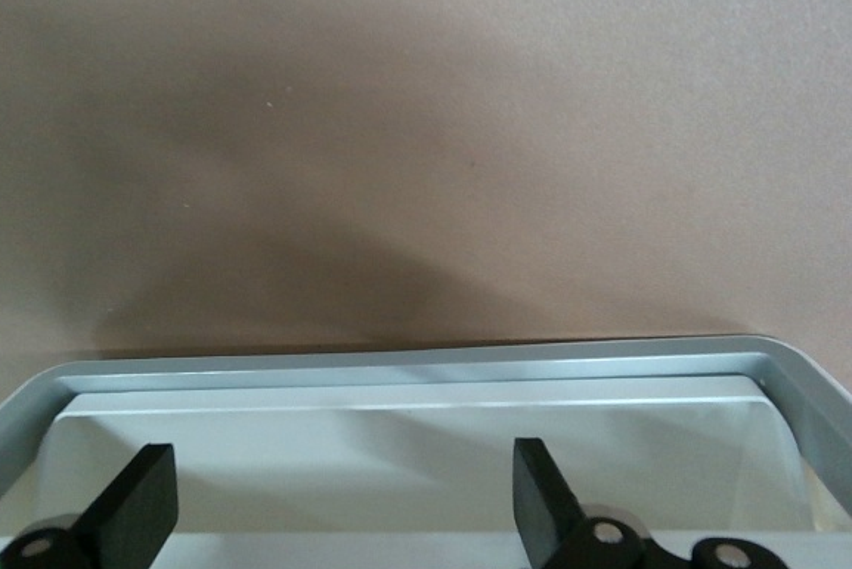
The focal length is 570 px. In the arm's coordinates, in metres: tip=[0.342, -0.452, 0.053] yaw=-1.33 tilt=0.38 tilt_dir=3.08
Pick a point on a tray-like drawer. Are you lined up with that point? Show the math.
Tray-like drawer: pixel (408, 362)
Going straight down, the gripper lands at: (375, 328)
Gap right in the image ≈ 0.014 m
Gap up in the image ≈ -0.006 m
Image right, in the arm's axes = (cos(yaw), sin(yaw)) = (cos(-1.33), sin(-1.33)) = (0.238, -0.971)
Image up, in the arm's axes = (-sin(yaw), cos(yaw)) = (0.971, 0.238)
Move = gap right × image right + gap up × image up = 0.014 × (0.238, -0.971) + (-0.006) × (0.971, 0.238) = (-0.002, -0.015) m
Goal = tip + move = (0.342, -0.452) + (-0.002, -0.015) = (0.340, -0.467) m
Length of the move = √((-0.002)² + (-0.015)²) = 0.015 m
Lined up (within 0.02 m)? 0.015 < 0.02, so yes
